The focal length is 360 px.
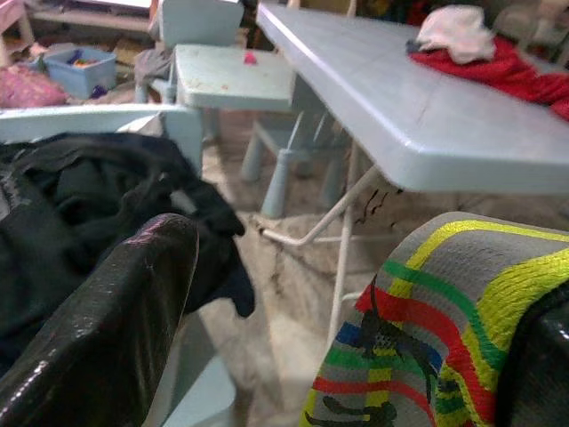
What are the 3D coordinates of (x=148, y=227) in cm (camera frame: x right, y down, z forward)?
(-3.4, 0.4, 8.8)

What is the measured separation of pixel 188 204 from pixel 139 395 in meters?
0.345

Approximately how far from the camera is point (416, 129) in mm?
377

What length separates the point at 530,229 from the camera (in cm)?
9.1

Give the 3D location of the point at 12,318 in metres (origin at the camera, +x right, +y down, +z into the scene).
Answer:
(-0.200, 0.078, 0.260)

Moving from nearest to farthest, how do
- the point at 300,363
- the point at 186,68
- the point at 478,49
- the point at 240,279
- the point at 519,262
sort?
the point at 519,262 < the point at 240,279 < the point at 478,49 < the point at 300,363 < the point at 186,68

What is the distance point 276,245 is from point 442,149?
3.354 feet

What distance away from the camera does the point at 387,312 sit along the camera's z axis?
0.121m

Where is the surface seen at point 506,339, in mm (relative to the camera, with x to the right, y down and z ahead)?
(41, 23, 65)

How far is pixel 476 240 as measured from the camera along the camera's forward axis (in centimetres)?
9.1

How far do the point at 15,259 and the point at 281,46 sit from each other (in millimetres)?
640

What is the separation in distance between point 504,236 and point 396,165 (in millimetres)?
293

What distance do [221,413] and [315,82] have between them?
563 millimetres

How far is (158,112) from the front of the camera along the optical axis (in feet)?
1.772

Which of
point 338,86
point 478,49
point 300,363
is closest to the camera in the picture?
point 338,86

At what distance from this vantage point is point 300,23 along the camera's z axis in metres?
0.782

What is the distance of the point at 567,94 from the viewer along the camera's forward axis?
0.562m

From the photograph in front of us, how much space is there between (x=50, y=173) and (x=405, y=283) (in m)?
0.380

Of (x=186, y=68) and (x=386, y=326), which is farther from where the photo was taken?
(x=186, y=68)

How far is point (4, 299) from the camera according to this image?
26.6cm

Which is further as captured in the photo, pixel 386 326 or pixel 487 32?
pixel 487 32

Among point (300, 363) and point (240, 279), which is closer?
point (240, 279)

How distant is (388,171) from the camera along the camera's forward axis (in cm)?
37.9
